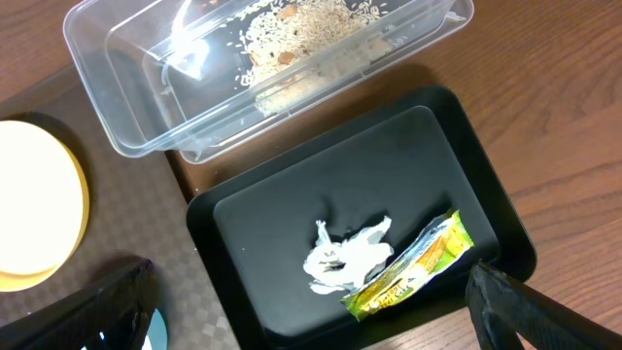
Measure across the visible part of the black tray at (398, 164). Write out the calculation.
Actual size: about 27.5 cm
Edge pixels: (220, 298), (495, 174)
Apparent size = sqrt((495 - 220)^2 + (298 - 174)^2) = 302 px
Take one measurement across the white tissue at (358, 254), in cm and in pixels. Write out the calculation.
Actual size: about 8.3 cm
Edge pixels: (306, 258), (393, 252)
Apparent size = sqrt((393 - 306)^2 + (258 - 252)^2) = 87 px
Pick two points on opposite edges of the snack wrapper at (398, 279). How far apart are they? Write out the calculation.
Actual size: about 13.1 cm
Edge pixels: (356, 317), (461, 225)
Apparent size = sqrt((461 - 356)^2 + (317 - 225)^2) = 140 px
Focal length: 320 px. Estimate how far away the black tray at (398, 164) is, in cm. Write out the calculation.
Distance = focal length * actual size / apparent size = 320 * 27.5 / 302 = 29.1 cm
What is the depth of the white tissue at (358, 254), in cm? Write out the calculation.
Distance = focal length * actual size / apparent size = 320 * 8.3 / 87 = 30.5 cm
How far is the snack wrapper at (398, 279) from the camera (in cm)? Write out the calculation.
Distance = focal length * actual size / apparent size = 320 * 13.1 / 140 = 29.9 cm
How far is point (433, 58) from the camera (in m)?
0.311
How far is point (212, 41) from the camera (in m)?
0.332
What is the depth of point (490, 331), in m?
0.084
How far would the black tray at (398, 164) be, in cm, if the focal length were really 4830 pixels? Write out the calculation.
Distance = focal length * actual size / apparent size = 4830 * 27.5 / 302 = 439.8 cm
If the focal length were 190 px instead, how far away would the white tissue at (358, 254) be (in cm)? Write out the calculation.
Distance = focal length * actual size / apparent size = 190 * 8.3 / 87 = 18.1 cm
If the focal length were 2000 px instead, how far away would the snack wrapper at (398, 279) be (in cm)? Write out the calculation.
Distance = focal length * actual size / apparent size = 2000 * 13.1 / 140 = 187.1 cm
